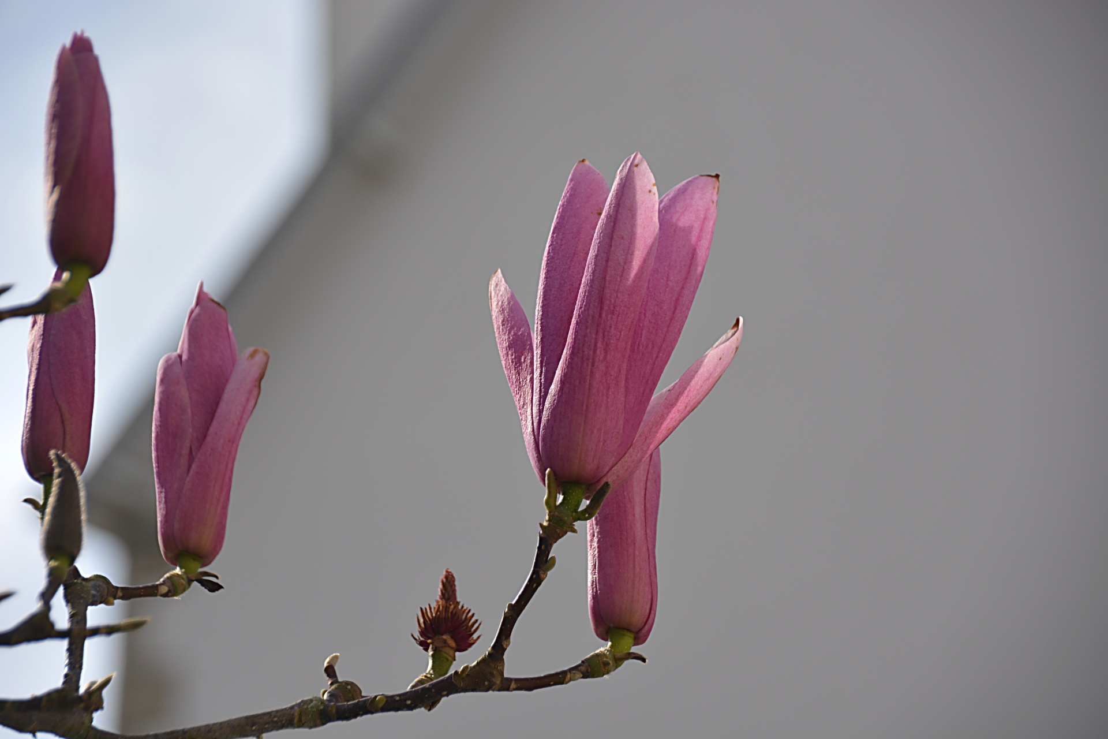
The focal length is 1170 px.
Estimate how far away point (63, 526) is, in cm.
27.7
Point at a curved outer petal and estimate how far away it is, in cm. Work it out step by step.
Pixel: (603, 333)
Endpoints: (569, 480), (640, 156)
Apparent size = sqrt((640 - 569)^2 + (480 - 156)^2) = 332 px
Real size: about 9.3 cm
Distance = focal length * real size / apparent size = 1170 * 9.3 / 332 = 32.8 cm
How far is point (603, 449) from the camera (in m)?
0.330
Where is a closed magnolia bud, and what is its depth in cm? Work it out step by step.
Pixel: (201, 431)
Endpoints: (183, 566), (203, 285)
Apparent size = sqrt((203 - 183)^2 + (566 - 285)^2) = 282 px
Real size: about 9.3 cm
Distance = focal length * real size / apparent size = 1170 * 9.3 / 282 = 38.6 cm
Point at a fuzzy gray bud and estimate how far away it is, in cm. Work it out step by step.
Pixel: (64, 511)
Endpoints: (66, 455), (70, 563)
Apparent size = sqrt((70 - 66)^2 + (563 - 455)^2) = 108 px
Real size: about 2.6 cm
Distance = focal length * real size / apparent size = 1170 * 2.6 / 108 = 28.2 cm
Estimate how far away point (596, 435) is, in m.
0.328
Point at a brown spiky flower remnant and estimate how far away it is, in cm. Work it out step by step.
Pixel: (444, 629)
Endpoints: (432, 706), (453, 573)
Apparent size = sqrt((453 - 432)^2 + (706 - 573)^2) = 135 px
Real size: about 4.0 cm
Distance = focal length * real size / apparent size = 1170 * 4.0 / 135 = 34.7 cm
